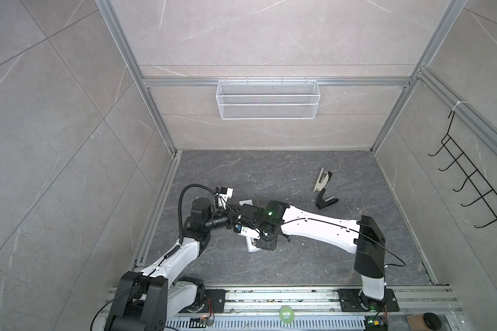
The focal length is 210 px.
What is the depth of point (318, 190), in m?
1.03
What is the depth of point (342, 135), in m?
1.20
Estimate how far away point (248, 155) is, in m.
1.22
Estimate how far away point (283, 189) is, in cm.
105.7
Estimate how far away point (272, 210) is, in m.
0.56
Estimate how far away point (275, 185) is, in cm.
106.9
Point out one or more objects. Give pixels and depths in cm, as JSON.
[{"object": "white wire mesh basket", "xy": [230, 106], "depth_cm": 100.3}, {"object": "black stapler base piece", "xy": [321, 203], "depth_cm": 98.7}]
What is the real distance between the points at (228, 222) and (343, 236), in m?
0.40
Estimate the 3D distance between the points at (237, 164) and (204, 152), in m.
0.22
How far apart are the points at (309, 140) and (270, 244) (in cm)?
70.9
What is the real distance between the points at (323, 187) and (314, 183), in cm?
5.5
